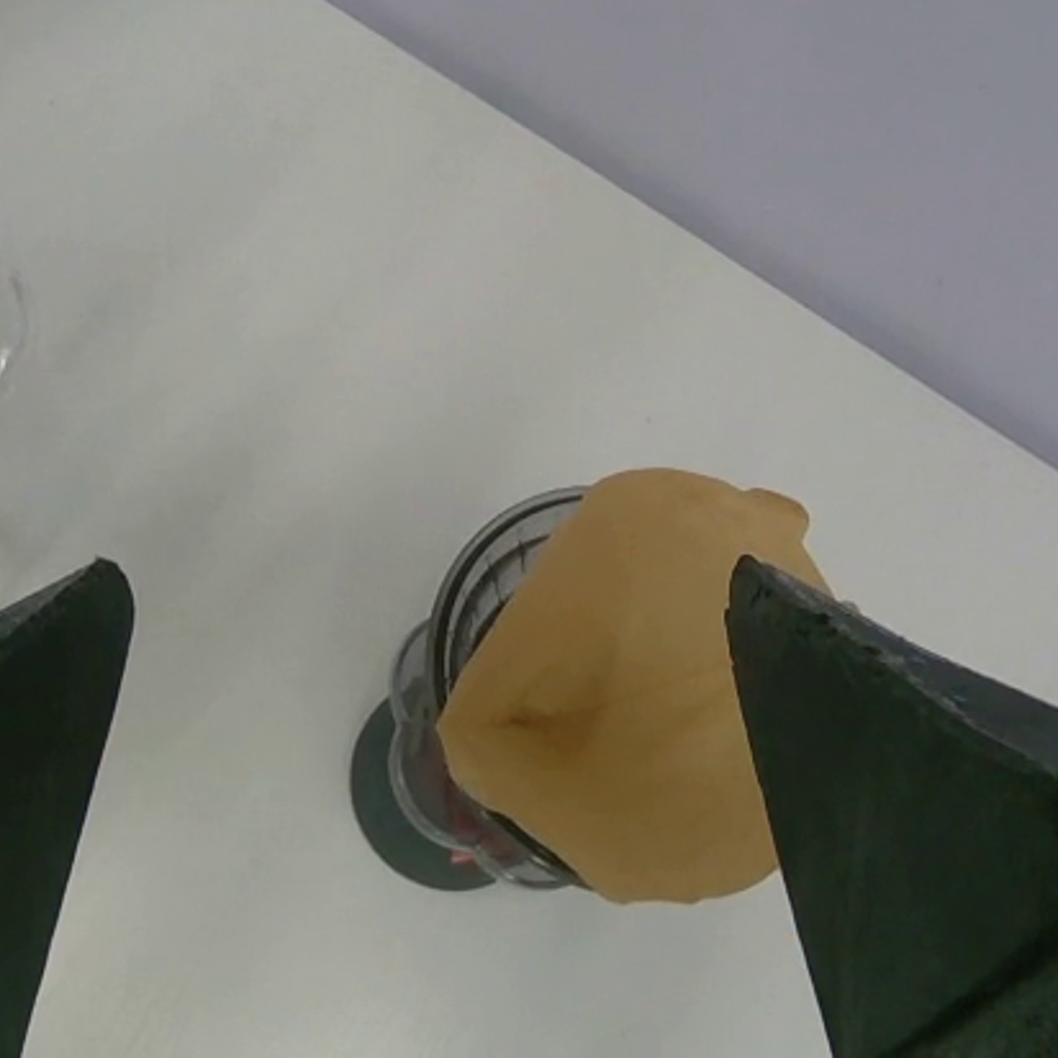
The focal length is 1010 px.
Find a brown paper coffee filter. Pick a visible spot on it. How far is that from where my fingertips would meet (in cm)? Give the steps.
Where the fingertips would meet: pixel (429, 587), depth ≈ 14.9 cm
Brown paper coffee filter: pixel (594, 725), depth ≈ 22.2 cm
Ahead = object depth − fingertip depth = 22.2 − 14.9 = 7.3 cm
Right of the fingertips ≈ 3.5 cm
Down from the fingertips ≈ 4.1 cm
Total distance = √(ahead² + right² + down²) = √(7.3² + 3.5² + 4.1²) = 9.1 cm
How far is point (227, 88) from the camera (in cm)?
57.5
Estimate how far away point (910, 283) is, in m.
0.572
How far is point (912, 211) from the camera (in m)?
0.537
